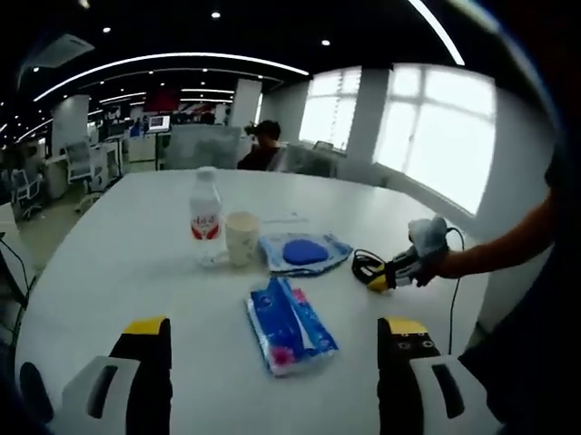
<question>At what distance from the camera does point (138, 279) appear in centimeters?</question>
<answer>About 27.5cm</answer>
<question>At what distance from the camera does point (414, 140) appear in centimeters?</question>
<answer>About 204.7cm</answer>
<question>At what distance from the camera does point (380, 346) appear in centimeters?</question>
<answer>About 7.7cm</answer>
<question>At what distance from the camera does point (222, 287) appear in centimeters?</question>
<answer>About 31.1cm</answer>
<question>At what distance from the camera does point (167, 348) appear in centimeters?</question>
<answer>About 7.2cm</answer>
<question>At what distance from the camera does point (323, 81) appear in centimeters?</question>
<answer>About 367.0cm</answer>
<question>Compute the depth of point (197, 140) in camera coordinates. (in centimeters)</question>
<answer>About 101.9cm</answer>
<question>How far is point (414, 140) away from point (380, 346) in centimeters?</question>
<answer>About 297.3cm</answer>
